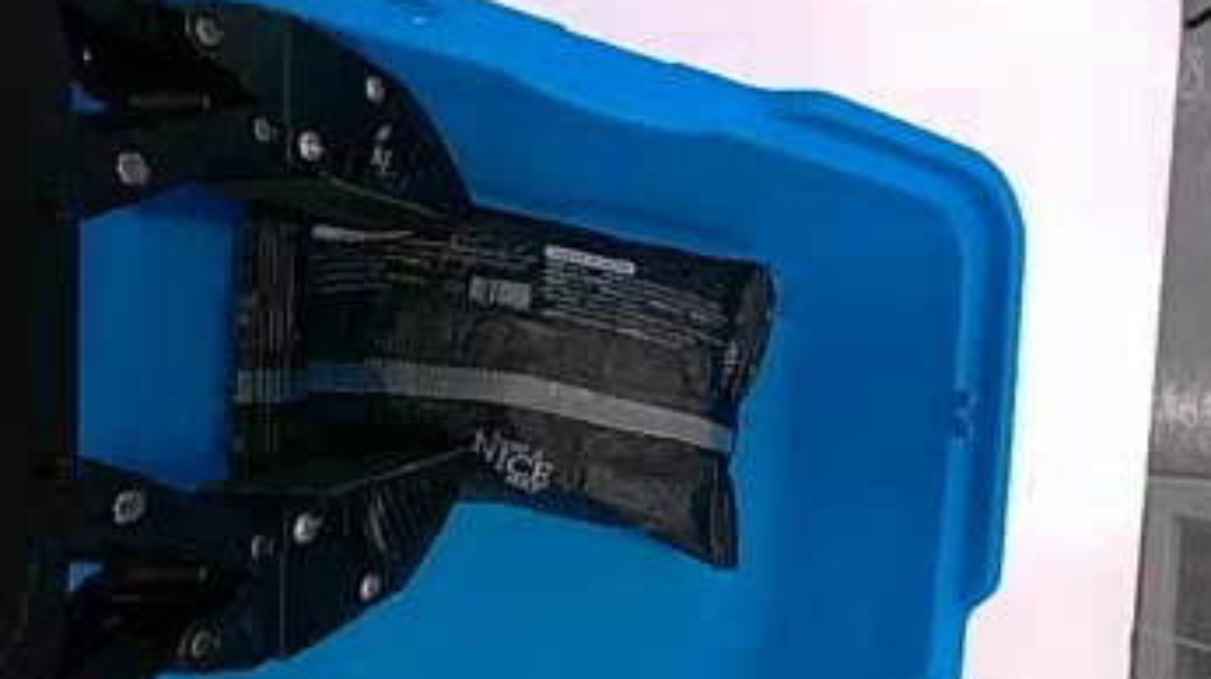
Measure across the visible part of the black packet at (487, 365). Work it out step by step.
Physical size ≈ 13.2 cm
Endpoints: (238, 320), (737, 412)
Size in pixels = √((737 − 238)² + (412 − 320)²) = 507 px
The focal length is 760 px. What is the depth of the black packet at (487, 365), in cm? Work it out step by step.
Distance = focal length × physical size ÷ size in pixels = 760 × 13.2 ÷ 507 = 19.8 cm
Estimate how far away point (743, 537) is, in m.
0.25
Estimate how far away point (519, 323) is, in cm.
19.6
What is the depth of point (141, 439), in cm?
17.4
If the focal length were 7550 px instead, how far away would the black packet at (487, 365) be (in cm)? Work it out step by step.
Distance = focal length × physical size ÷ size in pixels = 7550 × 13.2 ÷ 507 = 196.6 cm
